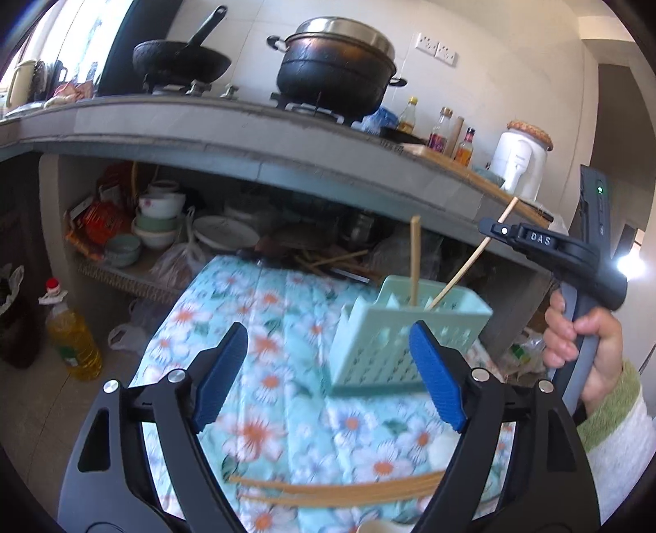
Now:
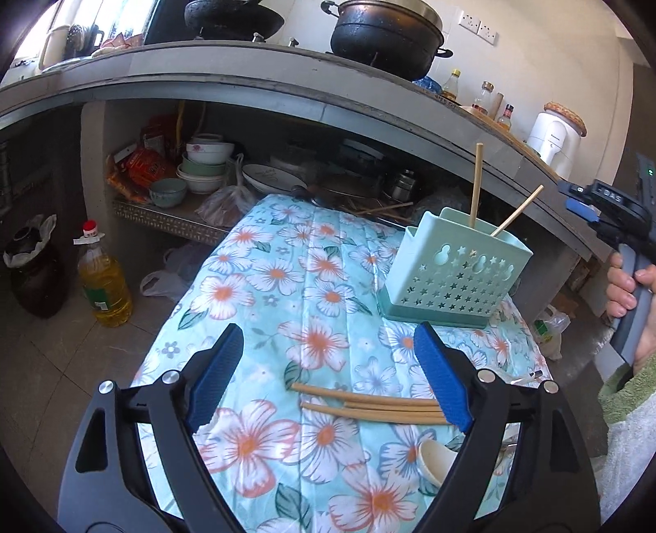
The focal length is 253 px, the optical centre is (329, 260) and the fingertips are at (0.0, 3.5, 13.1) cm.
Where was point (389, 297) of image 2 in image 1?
[331, 376]
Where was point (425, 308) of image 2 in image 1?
[371, 384]
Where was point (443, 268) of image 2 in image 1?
[385, 349]
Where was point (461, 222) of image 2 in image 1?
[403, 299]
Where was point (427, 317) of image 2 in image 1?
[374, 391]
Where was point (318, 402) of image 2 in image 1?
[256, 491]
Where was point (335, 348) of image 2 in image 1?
[273, 437]
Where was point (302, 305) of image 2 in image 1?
[239, 394]
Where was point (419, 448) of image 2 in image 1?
[360, 528]
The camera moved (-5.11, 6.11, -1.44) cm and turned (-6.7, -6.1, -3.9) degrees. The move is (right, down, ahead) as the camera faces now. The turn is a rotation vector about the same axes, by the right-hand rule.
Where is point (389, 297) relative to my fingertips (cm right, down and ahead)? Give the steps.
Same point in image 1: (331, 376)
Lens distortion: too large to triangulate
Depth ≈ 30.9 cm
Right of the camera ≈ 7.5 cm
Down from the camera ≈ 4.6 cm
Offset = (right, down, depth) − fingertips = (7.5, 4.6, 30.9) − (0.0, 3.5, 13.1) = (7.5, 1.1, 17.8) cm
Between the fingers? no
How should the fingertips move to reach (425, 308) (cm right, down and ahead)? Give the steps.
Same point in image 1: (371, 384)
Lens distortion: too large to triangulate
Depth ≈ 30.5 cm
Right of the camera ≈ 12.3 cm
Down from the camera ≈ 6.2 cm
Offset = (right, down, depth) − fingertips = (12.3, 6.2, 30.5) − (0.0, 3.5, 13.1) = (12.3, 2.7, 17.4) cm
Between the fingers? no
